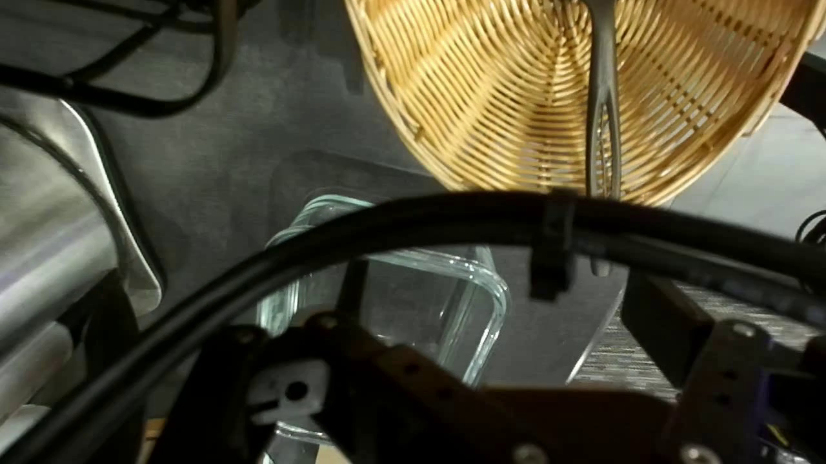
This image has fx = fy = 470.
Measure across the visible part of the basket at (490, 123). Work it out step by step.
Physical span ≈ 14.5 cm
Edge pixels: (380, 103), (776, 103)
Span in pixels = 776 - 380 = 396 px
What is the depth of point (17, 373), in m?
0.22
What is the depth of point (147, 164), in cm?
27.8
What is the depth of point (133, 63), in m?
0.24
